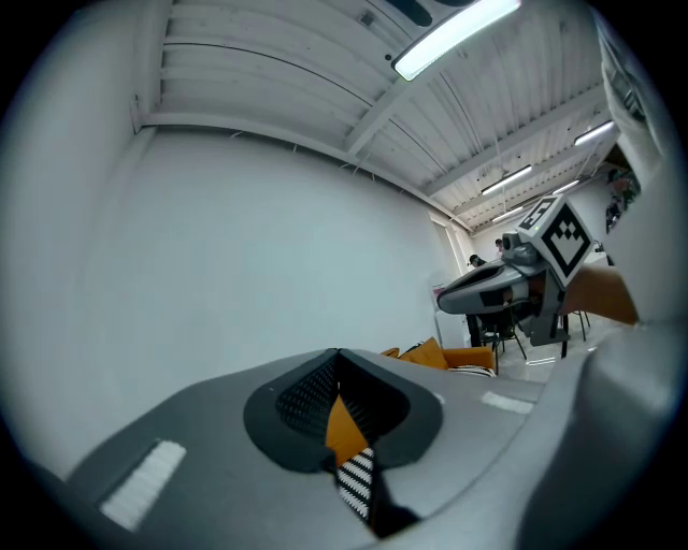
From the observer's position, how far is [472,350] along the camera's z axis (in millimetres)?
1134

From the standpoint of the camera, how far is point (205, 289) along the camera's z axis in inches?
26.43

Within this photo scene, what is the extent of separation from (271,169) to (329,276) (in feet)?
3.284

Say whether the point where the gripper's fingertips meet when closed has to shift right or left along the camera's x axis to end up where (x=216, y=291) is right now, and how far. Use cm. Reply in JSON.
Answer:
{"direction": "left", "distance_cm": 65.1}

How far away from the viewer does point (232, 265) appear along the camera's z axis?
787mm

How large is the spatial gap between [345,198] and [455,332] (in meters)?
1.943

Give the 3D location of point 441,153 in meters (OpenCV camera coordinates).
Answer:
(1.469, -1.800, 1.889)

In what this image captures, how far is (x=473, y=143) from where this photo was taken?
5.478ft

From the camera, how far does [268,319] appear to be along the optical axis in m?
0.812

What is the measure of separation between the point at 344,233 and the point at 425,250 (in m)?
1.486

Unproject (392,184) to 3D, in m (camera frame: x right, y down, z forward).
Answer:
(0.804, -1.438, 2.382)

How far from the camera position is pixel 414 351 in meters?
1.181

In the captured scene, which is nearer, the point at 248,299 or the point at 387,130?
the point at 248,299

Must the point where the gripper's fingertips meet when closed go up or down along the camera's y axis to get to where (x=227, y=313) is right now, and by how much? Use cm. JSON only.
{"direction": "down", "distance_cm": 15.0}

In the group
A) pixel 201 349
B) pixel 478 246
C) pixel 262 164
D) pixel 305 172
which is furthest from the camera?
pixel 478 246

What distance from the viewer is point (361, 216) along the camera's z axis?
1582mm

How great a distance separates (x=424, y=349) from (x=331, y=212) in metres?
1.442

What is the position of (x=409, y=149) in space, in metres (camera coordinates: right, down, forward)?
(0.887, -1.662, 1.796)

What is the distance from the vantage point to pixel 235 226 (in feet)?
2.805

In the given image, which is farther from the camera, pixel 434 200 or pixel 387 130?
pixel 434 200

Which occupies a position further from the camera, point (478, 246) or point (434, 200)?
point (478, 246)

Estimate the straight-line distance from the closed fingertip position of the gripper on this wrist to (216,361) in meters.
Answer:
0.865

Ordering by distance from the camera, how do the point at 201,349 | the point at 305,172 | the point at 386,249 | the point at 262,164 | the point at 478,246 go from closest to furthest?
the point at 201,349, the point at 262,164, the point at 305,172, the point at 386,249, the point at 478,246

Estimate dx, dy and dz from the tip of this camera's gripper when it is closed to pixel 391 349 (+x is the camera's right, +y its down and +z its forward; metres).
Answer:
(0.364, 0.538, 1.039)

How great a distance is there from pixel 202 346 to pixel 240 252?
1.732 ft

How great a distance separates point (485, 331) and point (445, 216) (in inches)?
129.10

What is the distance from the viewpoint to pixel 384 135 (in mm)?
1539
